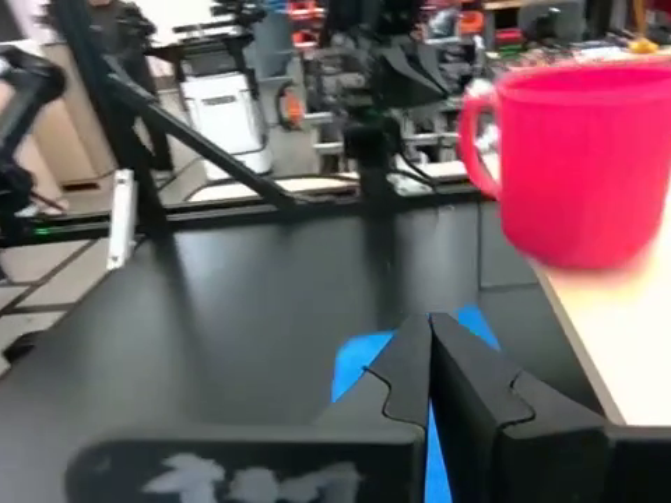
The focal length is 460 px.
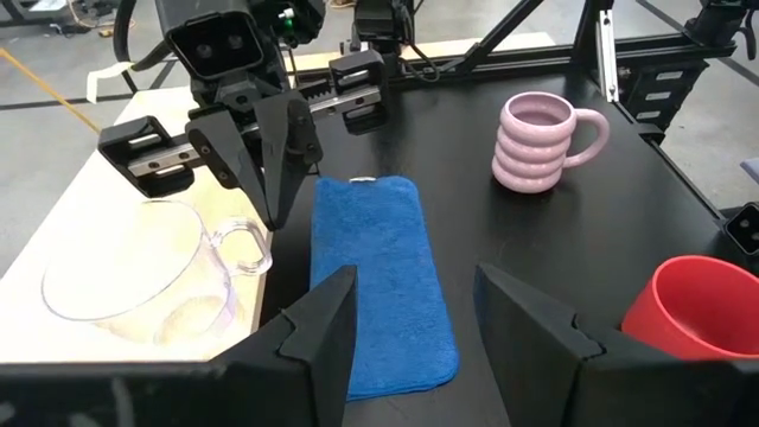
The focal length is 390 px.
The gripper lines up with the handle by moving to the right.
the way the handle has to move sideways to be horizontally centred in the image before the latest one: left.
